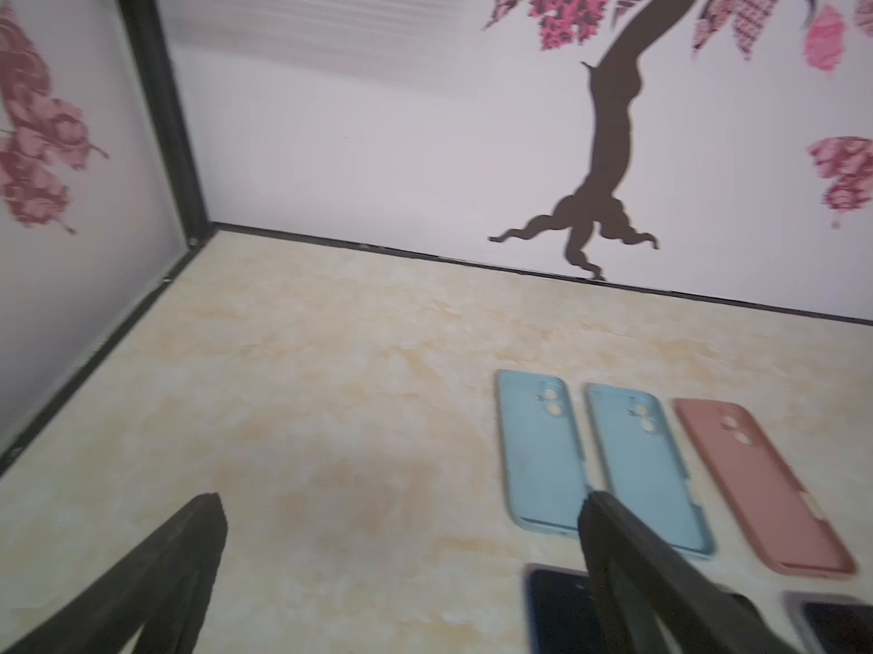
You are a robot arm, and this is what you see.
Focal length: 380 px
Question: Checking: how far is the freed phone at (548, 489) from my camera right now in cm? Digits only.
Answer: 32.4

Question: How long is the freed phone at (548, 489), as best you can tell in cm? Digits only.
Answer: 15.0

